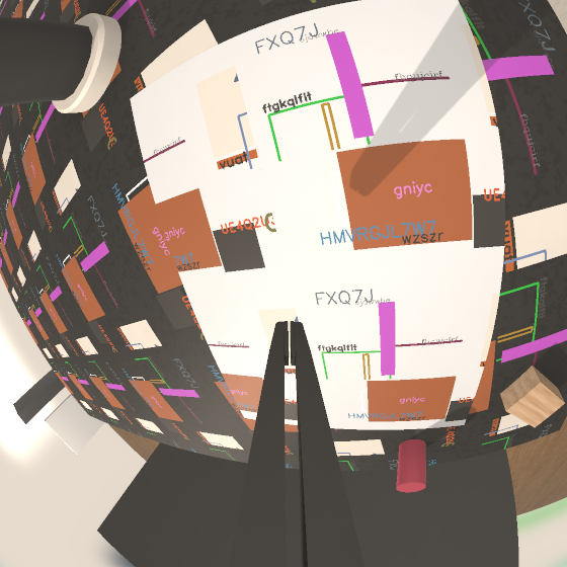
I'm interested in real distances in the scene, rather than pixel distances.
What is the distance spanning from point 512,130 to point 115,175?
0.840 feet

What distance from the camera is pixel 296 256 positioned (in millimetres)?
149

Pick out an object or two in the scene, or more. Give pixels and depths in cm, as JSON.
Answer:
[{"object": "cylinder", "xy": [411, 466], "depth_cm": 16.7}, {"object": "block", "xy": [532, 398], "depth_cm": 11.7}]

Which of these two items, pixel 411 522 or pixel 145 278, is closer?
pixel 145 278

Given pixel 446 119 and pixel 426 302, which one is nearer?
pixel 446 119

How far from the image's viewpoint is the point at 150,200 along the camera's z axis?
163 mm

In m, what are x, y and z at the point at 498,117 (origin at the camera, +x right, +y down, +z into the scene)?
(0.105, -0.081, 0.080)

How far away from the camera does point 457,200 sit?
10.7cm

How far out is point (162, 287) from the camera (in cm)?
19.5

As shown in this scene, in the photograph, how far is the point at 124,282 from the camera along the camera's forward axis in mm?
211

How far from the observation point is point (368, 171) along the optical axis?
0.382 ft

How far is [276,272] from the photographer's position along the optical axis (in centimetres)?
15.7

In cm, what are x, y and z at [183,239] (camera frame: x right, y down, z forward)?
(-6.7, -3.0, 16.8)

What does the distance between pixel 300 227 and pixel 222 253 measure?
5.4cm

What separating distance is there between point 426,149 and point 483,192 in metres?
0.037

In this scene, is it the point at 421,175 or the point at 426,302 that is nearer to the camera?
the point at 421,175

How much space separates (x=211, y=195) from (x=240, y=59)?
0.083m

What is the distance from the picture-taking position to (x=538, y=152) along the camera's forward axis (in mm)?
78
